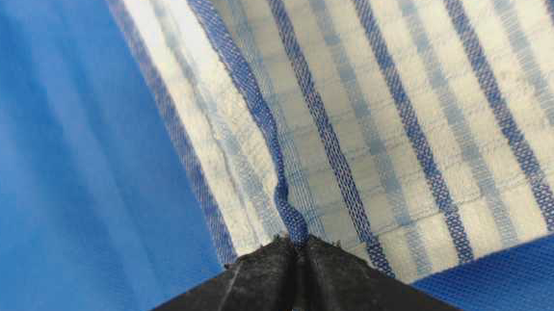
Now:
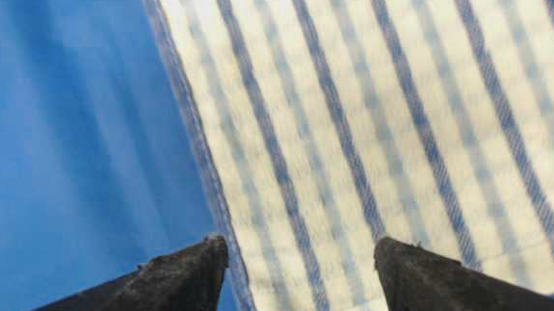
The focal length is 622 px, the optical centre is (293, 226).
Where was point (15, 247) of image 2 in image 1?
out of view
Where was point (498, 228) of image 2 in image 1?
[475, 172]
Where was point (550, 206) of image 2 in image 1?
[528, 144]
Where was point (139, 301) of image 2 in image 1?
on the gripper
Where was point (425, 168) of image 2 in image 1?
[392, 112]
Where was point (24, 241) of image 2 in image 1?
out of view
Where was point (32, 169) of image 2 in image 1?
out of view
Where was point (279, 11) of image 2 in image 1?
out of view
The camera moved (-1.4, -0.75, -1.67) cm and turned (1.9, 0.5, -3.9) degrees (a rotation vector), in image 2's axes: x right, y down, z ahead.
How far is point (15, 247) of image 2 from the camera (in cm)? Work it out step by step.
Match in image 1: out of view, so can't triangulate
Estimated depth ≈ 25.5 cm
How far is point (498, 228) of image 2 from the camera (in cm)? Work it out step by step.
Match in image 1: (475, 172)
Lens distortion: small
Without the rotation = (475, 172) rotated by (-1.9, -0.5, 3.9) degrees = (471, 205)
Disparity in x = 471 − 498 = -27 px
Pixels from centre = 471 − 293 = 178 px
Depth = (focal length × move right − pixels from centre × move ahead) / disparity = (622 × (-1.4) − 178 × (-1.67)) / (-27) = (-870.8 − (-297.26)) / (-27) = -573.54 / (-27) = 21.2 cm
